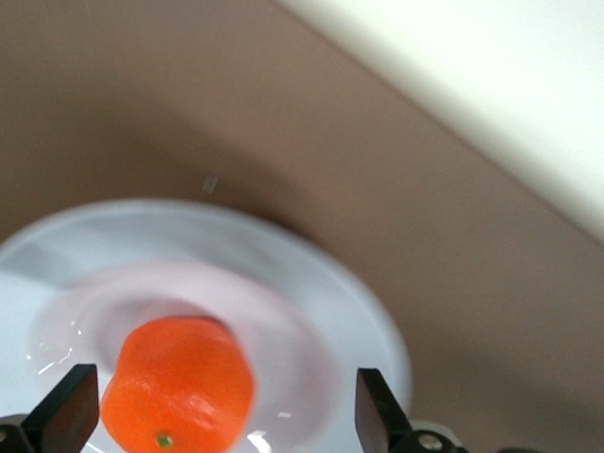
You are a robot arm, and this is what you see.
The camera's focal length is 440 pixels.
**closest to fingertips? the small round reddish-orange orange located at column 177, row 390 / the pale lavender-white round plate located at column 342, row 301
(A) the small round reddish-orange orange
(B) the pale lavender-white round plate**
(A) the small round reddish-orange orange

